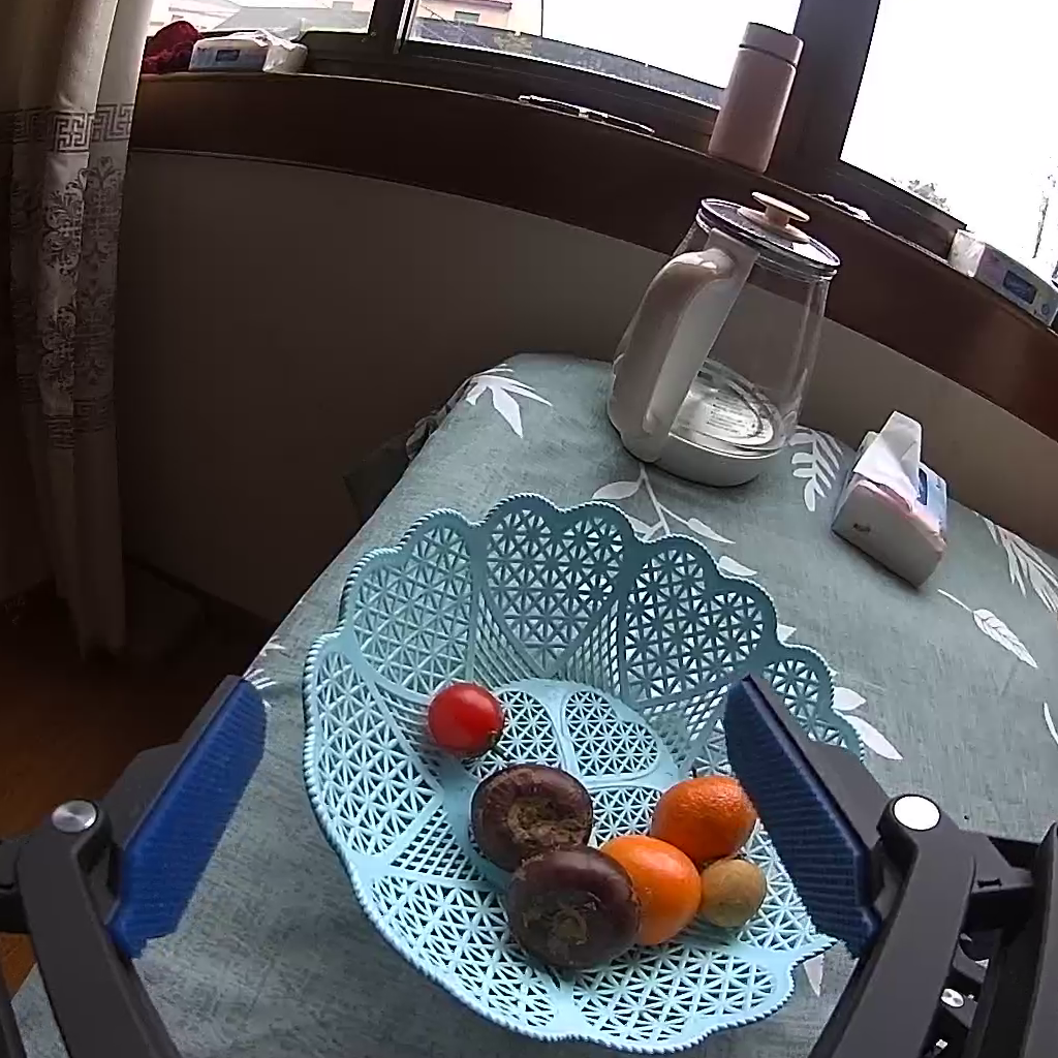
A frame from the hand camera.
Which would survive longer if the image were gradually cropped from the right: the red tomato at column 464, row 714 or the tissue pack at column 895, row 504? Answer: the red tomato
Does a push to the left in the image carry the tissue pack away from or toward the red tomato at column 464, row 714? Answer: toward
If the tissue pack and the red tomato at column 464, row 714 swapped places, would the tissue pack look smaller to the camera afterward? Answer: no
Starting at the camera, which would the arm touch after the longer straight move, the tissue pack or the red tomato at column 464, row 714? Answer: the tissue pack
